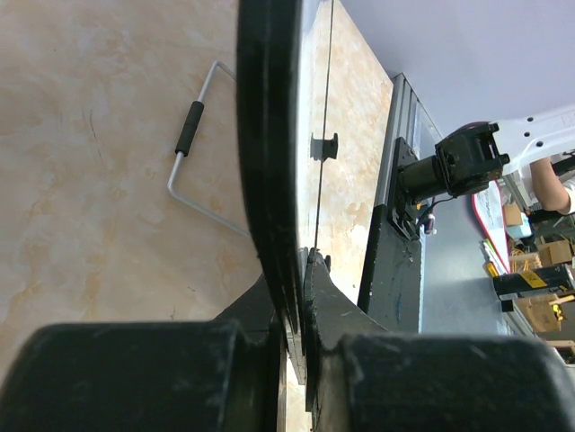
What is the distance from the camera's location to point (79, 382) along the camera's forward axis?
3.1 cm

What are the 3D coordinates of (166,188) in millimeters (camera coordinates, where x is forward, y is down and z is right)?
(256, -20, -92)

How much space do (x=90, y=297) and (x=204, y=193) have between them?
0.113 meters

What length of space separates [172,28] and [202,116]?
3.20 inches

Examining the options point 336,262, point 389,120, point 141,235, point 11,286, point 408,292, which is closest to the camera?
point 11,286

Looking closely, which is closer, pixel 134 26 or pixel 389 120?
pixel 134 26

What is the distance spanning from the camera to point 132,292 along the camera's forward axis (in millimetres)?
219

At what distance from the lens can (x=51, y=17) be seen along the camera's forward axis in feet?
0.745

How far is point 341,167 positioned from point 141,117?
0.265 metres

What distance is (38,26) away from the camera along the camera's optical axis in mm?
219

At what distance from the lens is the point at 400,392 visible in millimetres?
30

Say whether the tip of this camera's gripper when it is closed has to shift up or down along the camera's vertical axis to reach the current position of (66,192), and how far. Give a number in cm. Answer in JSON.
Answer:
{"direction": "up", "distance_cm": 3.4}

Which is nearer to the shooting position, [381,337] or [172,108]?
[381,337]

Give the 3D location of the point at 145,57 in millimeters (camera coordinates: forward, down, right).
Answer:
(273, -125, -115)

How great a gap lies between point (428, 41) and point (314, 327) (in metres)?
0.772

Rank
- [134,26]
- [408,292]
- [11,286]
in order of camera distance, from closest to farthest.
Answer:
[11,286], [134,26], [408,292]

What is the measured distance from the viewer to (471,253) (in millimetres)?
755

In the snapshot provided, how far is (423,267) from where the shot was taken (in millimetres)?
553

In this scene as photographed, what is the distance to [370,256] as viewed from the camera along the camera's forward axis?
45.5 centimetres

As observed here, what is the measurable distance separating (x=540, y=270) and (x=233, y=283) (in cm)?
73.2

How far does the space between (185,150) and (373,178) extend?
1.030 feet

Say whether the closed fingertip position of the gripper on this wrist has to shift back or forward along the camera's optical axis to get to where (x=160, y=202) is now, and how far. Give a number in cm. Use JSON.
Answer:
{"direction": "forward", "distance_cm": 10.0}

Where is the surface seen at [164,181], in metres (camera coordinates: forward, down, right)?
(0.257, -0.026, -0.093)

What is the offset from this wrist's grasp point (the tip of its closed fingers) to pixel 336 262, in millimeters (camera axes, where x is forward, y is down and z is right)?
(240, 31, 48)

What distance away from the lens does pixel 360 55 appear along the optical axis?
0.608 metres

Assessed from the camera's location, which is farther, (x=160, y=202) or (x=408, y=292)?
(x=408, y=292)

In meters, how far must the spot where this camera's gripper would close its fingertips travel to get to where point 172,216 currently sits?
0.138
